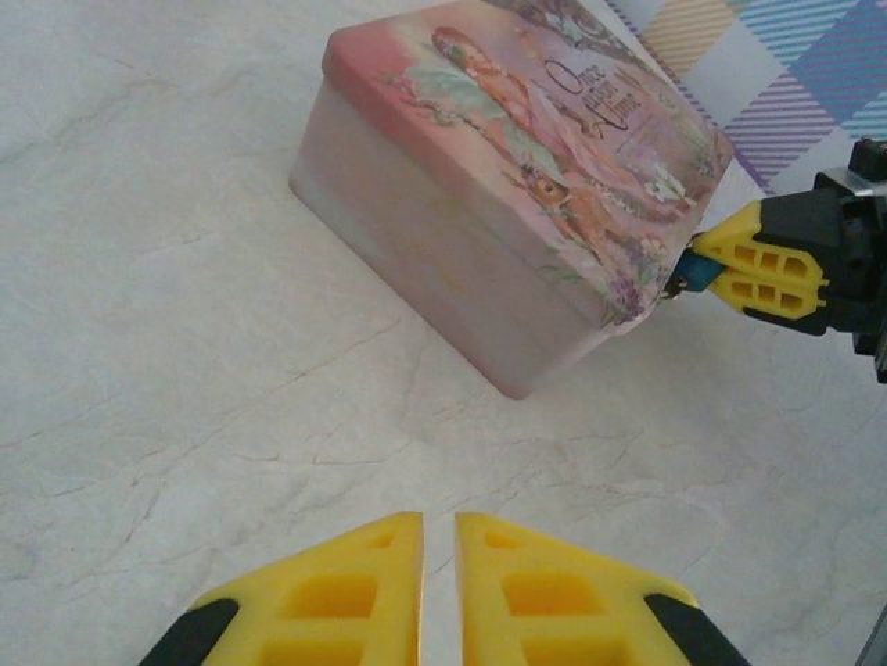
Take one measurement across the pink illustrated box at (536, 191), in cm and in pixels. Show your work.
True size ≈ 17.5 cm
Endpoints: (363, 25), (654, 303)
Size in pixels = √((654 − 363)² + (303 − 25)²) = 402 px
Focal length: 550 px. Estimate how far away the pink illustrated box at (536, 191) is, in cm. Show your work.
Depth = focal length × true size / size in pixels = 550 × 17.5 / 402 = 23.9 cm
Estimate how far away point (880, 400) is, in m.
0.466
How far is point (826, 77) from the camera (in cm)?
58.6
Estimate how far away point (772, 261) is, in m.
0.268
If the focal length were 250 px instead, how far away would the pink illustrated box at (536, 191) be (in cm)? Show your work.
Depth = focal length × true size / size in pixels = 250 × 17.5 / 402 = 10.9 cm
